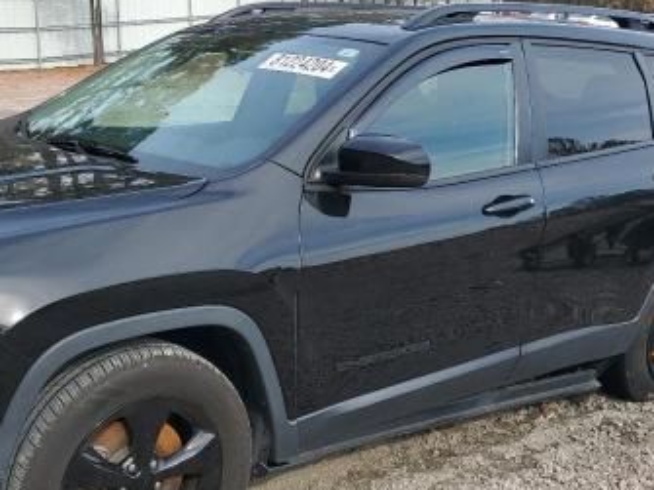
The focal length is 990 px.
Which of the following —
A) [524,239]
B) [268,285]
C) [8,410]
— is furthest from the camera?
[524,239]

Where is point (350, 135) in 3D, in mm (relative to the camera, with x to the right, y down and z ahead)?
(73, -355, 3280)

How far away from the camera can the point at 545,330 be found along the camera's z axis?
3.96 m

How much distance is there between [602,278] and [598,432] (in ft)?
2.51

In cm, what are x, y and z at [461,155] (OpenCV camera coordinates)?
(48, -32, 366)

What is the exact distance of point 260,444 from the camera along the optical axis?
319cm

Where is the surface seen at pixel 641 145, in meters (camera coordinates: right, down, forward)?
(1.32, -0.41, 4.35)

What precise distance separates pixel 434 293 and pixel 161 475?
118 cm

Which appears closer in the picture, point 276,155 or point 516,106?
point 276,155

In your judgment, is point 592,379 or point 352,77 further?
point 592,379

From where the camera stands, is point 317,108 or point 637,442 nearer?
point 317,108

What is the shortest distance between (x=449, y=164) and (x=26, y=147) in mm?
1524

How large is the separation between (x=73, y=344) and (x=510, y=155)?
6.30 feet

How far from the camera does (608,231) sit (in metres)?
4.11

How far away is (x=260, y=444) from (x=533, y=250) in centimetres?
132

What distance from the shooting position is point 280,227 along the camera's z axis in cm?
305

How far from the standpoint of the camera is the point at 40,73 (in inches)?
1002

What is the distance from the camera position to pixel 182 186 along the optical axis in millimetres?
2978

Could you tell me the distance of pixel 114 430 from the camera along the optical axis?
2.78 m

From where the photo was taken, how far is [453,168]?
3.61 m

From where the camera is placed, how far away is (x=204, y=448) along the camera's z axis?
2925mm

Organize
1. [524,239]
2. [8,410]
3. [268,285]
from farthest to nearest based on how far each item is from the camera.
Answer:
1. [524,239]
2. [268,285]
3. [8,410]

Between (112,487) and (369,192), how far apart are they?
1.27 metres
